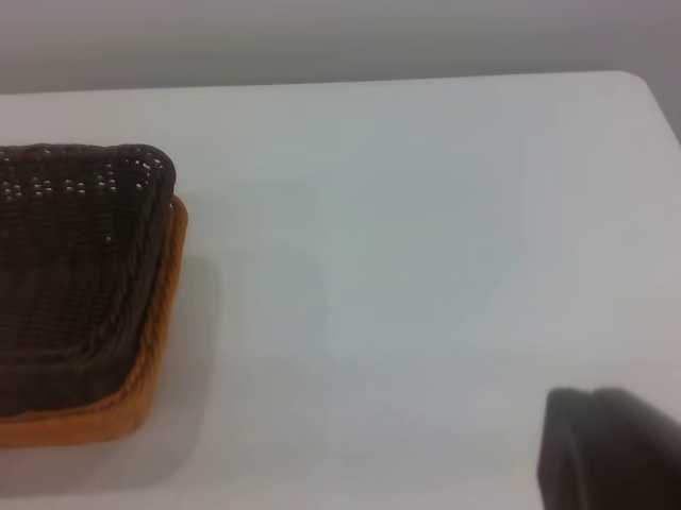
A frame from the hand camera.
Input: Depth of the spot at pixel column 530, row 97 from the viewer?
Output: 693 mm
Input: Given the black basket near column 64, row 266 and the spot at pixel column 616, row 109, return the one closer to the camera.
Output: The black basket near column 64, row 266
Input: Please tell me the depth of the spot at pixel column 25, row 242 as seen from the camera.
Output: 517 mm
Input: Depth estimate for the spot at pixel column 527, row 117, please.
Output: 672 mm
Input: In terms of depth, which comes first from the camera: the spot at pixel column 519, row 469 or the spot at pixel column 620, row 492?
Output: The spot at pixel column 620, row 492
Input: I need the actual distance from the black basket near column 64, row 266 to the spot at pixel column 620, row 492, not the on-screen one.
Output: 504 mm
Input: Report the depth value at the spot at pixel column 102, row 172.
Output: 483 mm
